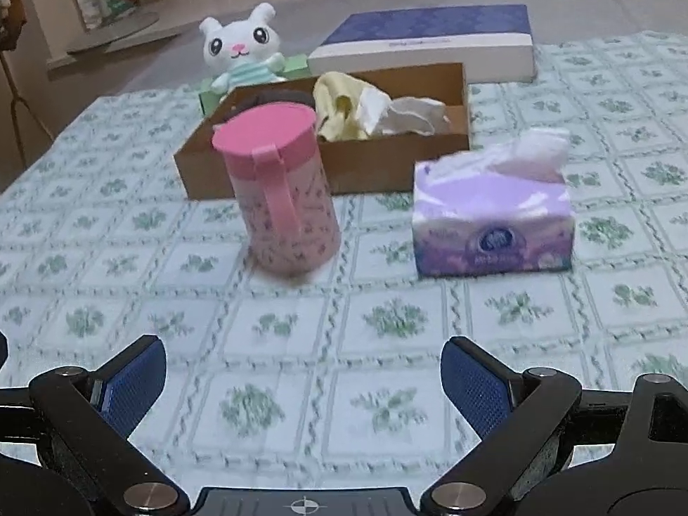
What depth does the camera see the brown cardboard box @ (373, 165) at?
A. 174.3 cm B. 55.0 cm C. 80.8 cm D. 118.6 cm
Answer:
B. 55.0 cm
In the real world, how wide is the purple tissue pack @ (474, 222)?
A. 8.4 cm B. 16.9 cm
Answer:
A. 8.4 cm
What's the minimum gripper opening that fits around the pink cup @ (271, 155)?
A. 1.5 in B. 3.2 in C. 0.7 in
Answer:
B. 3.2 in
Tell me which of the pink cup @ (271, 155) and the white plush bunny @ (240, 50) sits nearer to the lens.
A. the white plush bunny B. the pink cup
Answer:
B. the pink cup
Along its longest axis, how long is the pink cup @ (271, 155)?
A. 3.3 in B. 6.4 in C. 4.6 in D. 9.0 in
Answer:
B. 6.4 in
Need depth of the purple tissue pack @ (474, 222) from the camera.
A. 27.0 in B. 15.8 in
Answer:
B. 15.8 in
